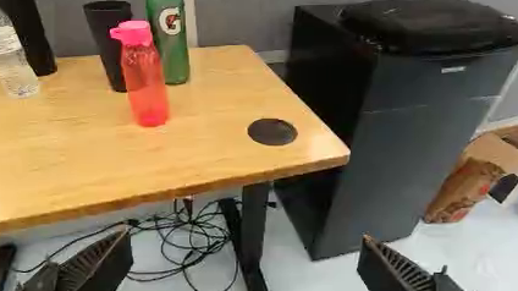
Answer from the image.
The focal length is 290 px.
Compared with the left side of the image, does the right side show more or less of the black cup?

less

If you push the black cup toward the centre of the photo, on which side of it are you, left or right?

left

